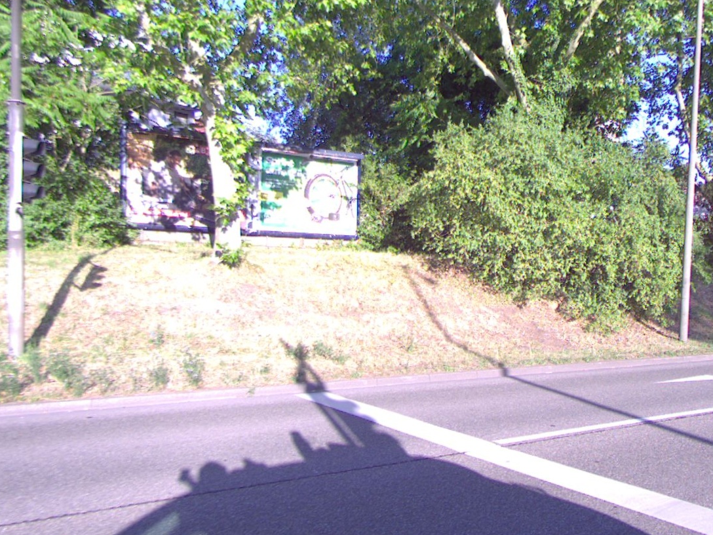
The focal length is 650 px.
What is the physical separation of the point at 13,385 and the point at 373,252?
12.3 meters

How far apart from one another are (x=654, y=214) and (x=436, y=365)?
9779 mm

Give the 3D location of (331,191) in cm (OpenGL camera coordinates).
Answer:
(-80, 250, -2248)

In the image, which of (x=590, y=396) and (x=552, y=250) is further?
(x=552, y=250)

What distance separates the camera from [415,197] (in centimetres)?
2026

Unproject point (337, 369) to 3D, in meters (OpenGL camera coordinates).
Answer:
(-0.28, -1.53, -10.10)

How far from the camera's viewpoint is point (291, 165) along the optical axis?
21769 mm

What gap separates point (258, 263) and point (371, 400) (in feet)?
23.8

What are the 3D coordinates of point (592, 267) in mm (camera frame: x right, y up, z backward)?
(7126, 16, -19045)

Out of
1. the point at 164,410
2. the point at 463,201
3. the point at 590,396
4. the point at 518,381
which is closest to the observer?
the point at 164,410

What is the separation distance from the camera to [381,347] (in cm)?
1236

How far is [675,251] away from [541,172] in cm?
415

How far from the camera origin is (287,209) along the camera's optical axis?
2173 centimetres

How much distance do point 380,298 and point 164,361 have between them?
666 centimetres

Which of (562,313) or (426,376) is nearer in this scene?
(426,376)

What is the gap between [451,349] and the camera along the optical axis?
12.8 metres

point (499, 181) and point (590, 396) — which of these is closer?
point (590, 396)

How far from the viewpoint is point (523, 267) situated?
54.9ft

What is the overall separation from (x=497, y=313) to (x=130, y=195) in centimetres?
1098

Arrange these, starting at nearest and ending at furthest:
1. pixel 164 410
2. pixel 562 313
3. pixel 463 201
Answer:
pixel 164 410 < pixel 562 313 < pixel 463 201

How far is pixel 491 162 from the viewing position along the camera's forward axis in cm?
1674

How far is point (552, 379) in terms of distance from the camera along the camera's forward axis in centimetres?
1038

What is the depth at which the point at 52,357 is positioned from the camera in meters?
8.27
